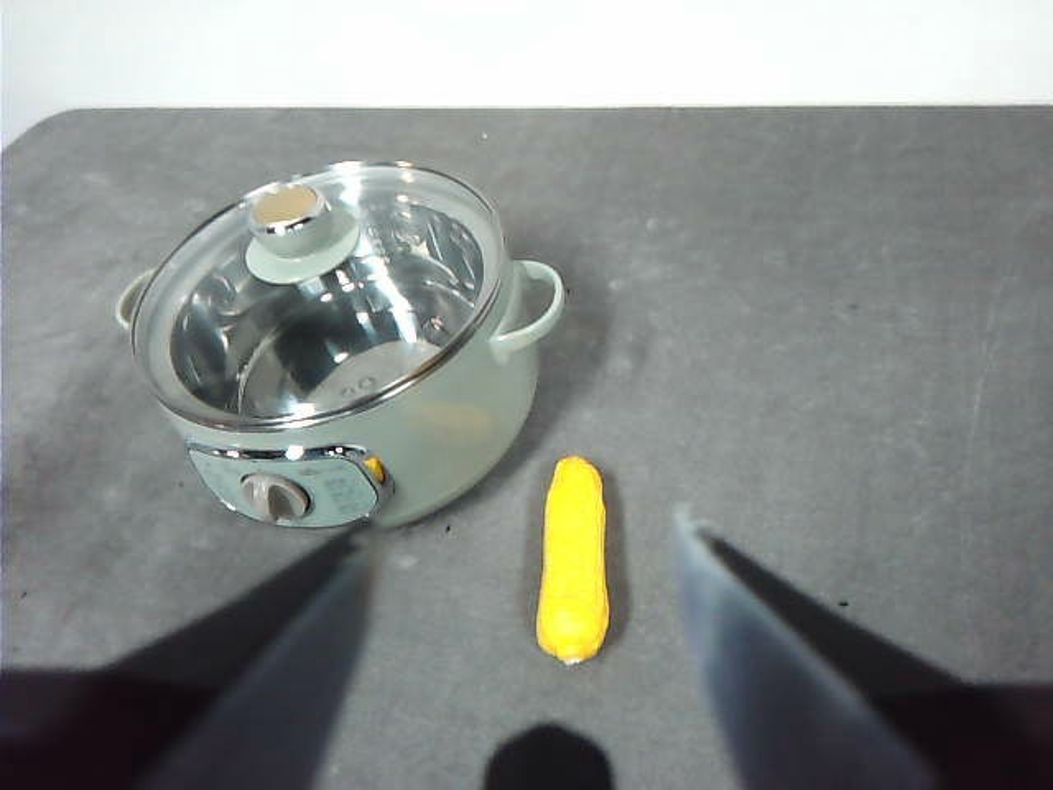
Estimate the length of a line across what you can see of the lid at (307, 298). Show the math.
Actual size ≈ 23.3 cm
Edge pixels: (135, 351), (500, 240)
Size in the image = √((500 - 135)² + (351 - 240)²) = 382 px
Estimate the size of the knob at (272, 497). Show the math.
Actual size ≈ 3.7 cm
Edge pixels: (245, 497), (308, 497)
Size in the image = 308 - 245 = 63 px
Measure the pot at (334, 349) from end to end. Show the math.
Actual size ≈ 21.7 cm
Edge pixels: (186, 445), (506, 253)
Size in the image = √((506 - 186)² + (445 - 253)²) = 373 px
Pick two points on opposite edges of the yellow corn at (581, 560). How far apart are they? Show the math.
Actual size ≈ 3.6 cm
Edge pixels: (543, 560), (604, 560)
Size in the image = 604 - 543 = 61 px
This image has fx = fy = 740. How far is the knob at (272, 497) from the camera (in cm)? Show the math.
Distance = focal length · actual size / size in the image = 740 · 3.7 / 63 = 43.5 cm
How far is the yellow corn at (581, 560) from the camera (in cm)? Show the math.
Distance = focal length · actual size / size in the image = 740 · 3.6 / 61 = 43.7 cm
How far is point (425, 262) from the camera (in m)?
0.539
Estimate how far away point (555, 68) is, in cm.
77.4
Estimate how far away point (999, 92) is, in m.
0.689
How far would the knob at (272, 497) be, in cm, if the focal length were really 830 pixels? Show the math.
Distance = focal length · actual size / size in the image = 830 · 3.7 / 63 = 48.7 cm
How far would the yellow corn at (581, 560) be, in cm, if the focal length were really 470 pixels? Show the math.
Distance = focal length · actual size / size in the image = 470 · 3.6 / 61 = 27.7 cm
